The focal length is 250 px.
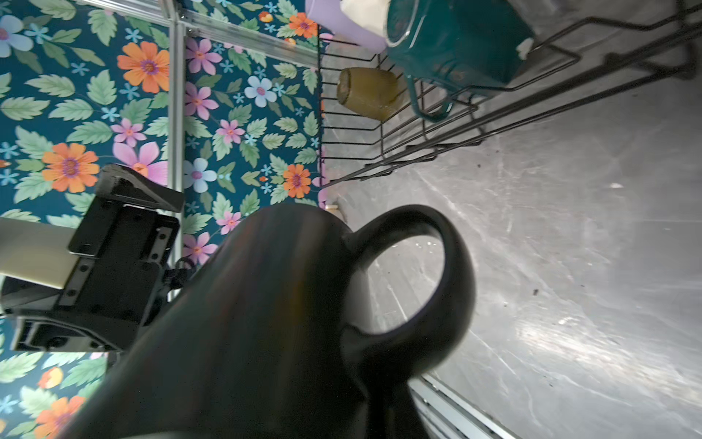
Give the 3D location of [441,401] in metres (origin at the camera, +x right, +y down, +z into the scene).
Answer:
(0.103, 0.248, 0.344)

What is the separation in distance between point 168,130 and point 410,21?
2.379 feet

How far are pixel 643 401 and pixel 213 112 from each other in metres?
0.91

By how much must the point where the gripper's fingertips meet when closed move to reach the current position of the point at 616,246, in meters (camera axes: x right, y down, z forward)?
(0.192, -0.025, 0.094)

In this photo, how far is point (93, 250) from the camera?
21.8cm

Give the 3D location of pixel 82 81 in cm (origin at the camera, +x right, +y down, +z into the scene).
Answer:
(-66.2, -28.1, 57.1)

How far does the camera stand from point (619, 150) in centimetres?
18.7

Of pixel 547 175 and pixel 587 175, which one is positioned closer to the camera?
pixel 587 175

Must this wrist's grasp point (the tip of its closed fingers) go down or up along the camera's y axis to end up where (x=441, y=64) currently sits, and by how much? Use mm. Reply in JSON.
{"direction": "up", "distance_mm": 163}

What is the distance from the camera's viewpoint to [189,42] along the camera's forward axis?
0.68 meters

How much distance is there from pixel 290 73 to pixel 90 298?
77.8 centimetres

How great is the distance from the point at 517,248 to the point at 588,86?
0.475 ft

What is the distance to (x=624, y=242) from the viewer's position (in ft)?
0.61

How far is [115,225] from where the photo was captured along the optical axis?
23.2 cm

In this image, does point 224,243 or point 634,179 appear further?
point 634,179

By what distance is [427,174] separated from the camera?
369 mm

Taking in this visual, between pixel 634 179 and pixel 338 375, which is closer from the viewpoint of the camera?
pixel 338 375

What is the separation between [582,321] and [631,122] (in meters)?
0.15

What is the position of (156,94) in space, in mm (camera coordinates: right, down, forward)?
(-547, -284, 635)

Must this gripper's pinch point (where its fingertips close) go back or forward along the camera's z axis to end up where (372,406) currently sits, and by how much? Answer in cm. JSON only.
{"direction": "back", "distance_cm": 2.7}

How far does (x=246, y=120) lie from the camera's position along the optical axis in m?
0.74

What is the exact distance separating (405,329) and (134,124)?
838mm

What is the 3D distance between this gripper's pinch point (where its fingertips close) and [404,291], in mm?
340

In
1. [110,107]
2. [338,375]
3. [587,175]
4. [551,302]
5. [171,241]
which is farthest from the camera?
[110,107]

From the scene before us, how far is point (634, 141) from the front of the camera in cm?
18.0

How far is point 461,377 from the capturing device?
0.32 meters

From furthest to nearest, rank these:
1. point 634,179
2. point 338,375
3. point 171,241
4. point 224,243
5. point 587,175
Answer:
1. point 171,241
2. point 587,175
3. point 634,179
4. point 224,243
5. point 338,375
